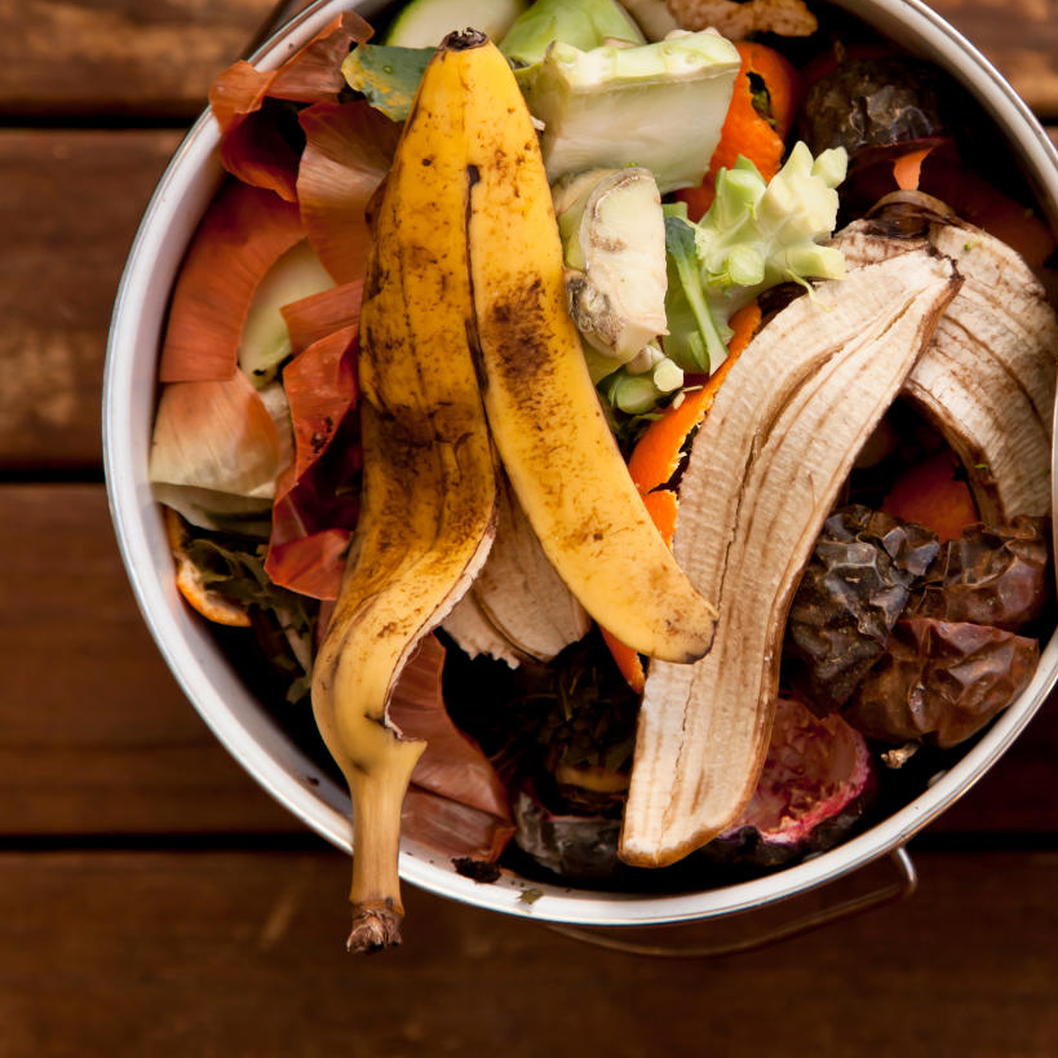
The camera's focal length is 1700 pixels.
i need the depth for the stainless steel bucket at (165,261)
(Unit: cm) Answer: Roughly 37.0 cm from the viewpoint.
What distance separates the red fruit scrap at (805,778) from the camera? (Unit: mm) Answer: 379 mm or so.
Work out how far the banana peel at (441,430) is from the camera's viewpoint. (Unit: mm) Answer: 343 mm.
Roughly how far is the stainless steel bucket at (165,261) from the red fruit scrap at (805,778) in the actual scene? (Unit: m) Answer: It comes to 0.182 m.
